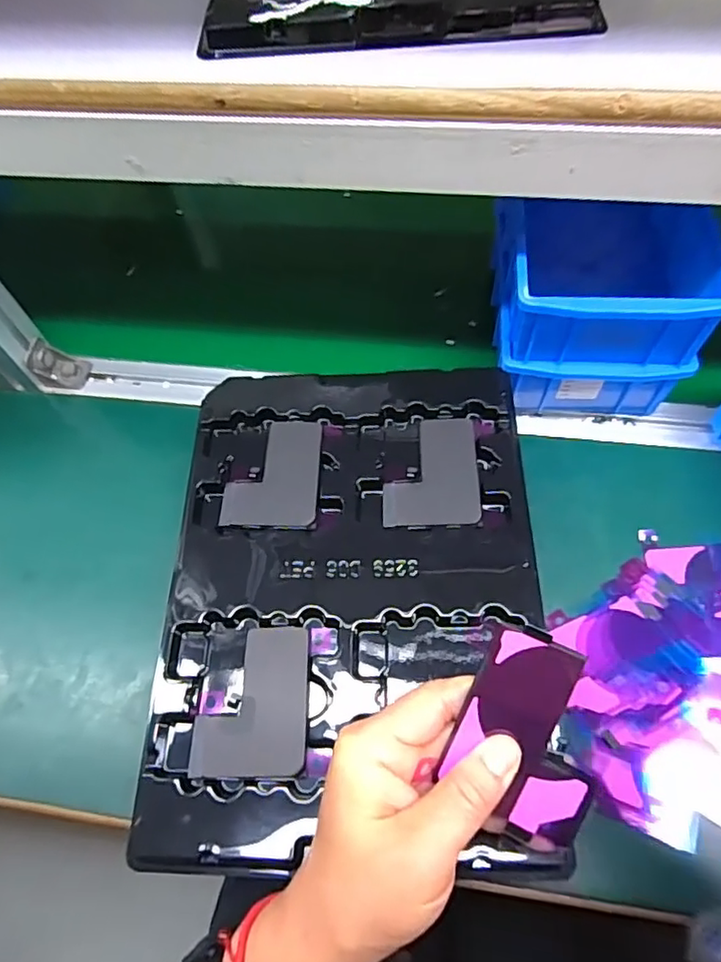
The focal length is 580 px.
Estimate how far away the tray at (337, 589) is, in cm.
33.7
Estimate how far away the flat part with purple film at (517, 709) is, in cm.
23.7
